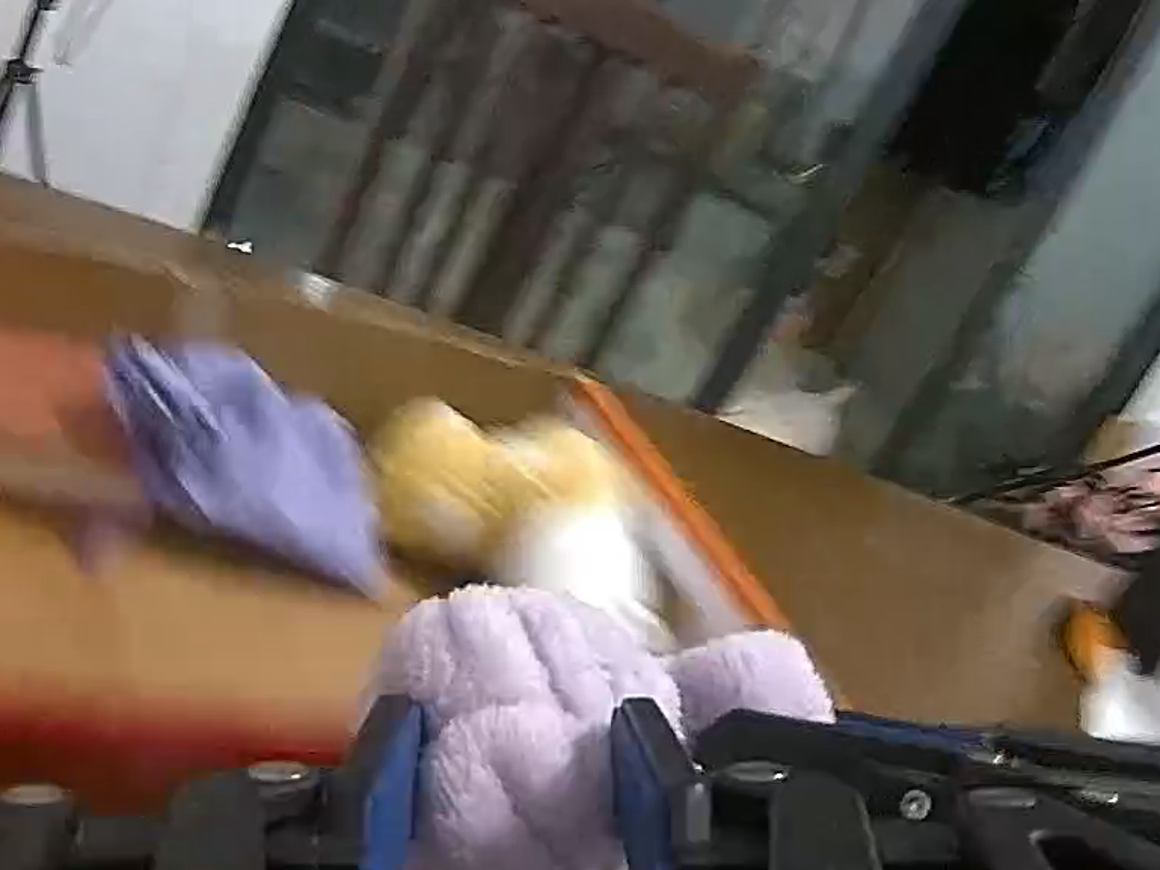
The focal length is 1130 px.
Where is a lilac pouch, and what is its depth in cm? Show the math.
Location: (254, 465)
Edges: (219, 538), (275, 383)
Size in the image = sqrt((275 - 219)^2 + (538 - 383)^2) = 165 px
Actual size: about 5.9 cm
Distance from the camera = focal length * actual size / size in the image = 1130 * 5.9 / 165 = 40.4 cm
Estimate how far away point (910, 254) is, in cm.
315.7
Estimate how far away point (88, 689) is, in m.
0.307
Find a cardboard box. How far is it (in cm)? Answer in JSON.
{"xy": [119, 641], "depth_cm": 33.0}
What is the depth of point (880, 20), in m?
2.079
